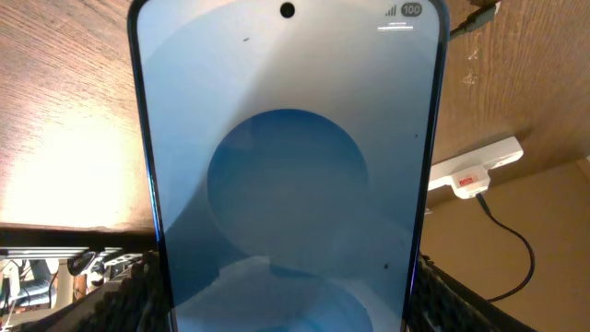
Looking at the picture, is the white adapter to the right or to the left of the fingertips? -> right
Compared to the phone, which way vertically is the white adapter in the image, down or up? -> down
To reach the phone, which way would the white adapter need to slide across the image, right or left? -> left
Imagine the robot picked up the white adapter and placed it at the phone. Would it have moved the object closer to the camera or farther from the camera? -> closer
